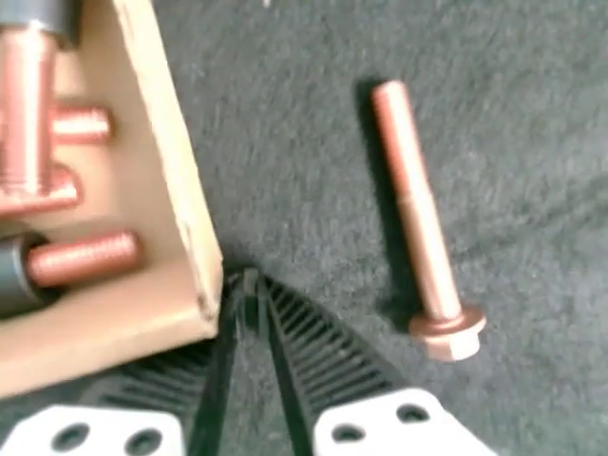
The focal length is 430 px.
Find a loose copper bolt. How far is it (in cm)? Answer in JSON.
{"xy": [417, 214], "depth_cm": 13.3}
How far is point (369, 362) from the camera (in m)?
0.089
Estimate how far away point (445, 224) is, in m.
0.140
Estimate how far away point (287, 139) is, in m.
0.132
